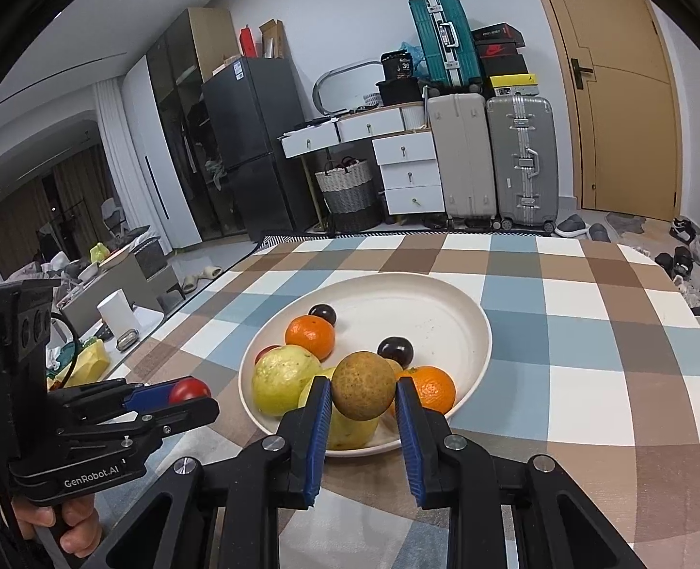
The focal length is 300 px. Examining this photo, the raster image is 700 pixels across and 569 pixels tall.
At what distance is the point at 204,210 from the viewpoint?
2.394m

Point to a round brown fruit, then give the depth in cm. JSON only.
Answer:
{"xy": [364, 384], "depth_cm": 10.9}

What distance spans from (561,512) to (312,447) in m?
0.074

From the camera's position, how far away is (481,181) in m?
1.374

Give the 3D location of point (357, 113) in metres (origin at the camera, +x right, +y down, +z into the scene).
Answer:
(0.034, -0.958, 1.460)

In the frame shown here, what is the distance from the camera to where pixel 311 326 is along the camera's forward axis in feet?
0.762

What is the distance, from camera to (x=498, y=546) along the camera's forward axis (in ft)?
0.117

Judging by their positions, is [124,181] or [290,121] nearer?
[290,121]

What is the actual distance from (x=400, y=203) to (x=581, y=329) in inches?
61.17

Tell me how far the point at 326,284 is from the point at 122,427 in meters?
0.287

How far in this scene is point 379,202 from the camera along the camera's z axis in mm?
1824

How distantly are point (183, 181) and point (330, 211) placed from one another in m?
1.526

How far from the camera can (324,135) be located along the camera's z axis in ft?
5.145

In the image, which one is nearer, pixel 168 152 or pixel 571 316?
pixel 571 316

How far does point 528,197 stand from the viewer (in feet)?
4.126

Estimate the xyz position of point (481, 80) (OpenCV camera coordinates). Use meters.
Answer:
(0.648, -1.072, 1.149)

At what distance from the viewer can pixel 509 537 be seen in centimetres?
8.8

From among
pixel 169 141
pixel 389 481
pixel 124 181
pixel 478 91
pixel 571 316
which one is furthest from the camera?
pixel 124 181
